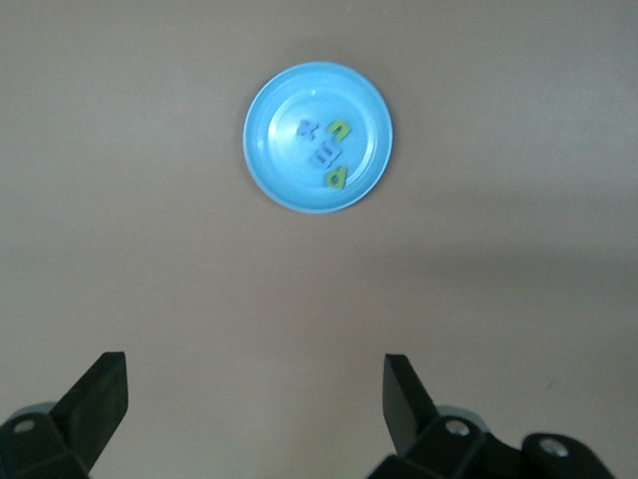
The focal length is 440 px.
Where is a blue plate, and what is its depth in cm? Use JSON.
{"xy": [269, 154], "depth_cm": 61.0}
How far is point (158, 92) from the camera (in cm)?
62.5
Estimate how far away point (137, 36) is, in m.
0.617
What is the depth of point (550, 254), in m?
0.597
